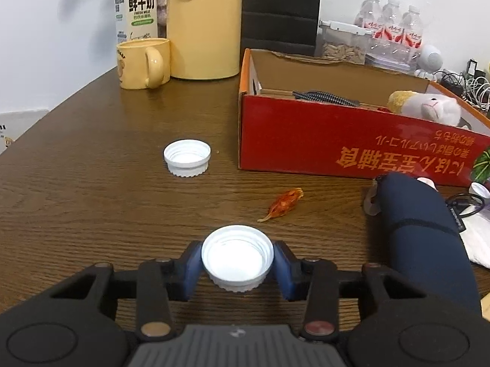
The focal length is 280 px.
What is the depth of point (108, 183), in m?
0.23
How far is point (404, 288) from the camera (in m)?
0.08
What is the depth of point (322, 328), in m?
0.06
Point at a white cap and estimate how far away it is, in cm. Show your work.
Pixel: (238, 258)
Opposite edges: (231, 291), (242, 225)
Size in pixels = √((242 - 231)² + (291 - 225)²) = 67 px
Physical size ≈ 3.8 cm
Distance = focal length × physical size / size in pixels = 280 × 3.8 / 67 = 15.9 cm
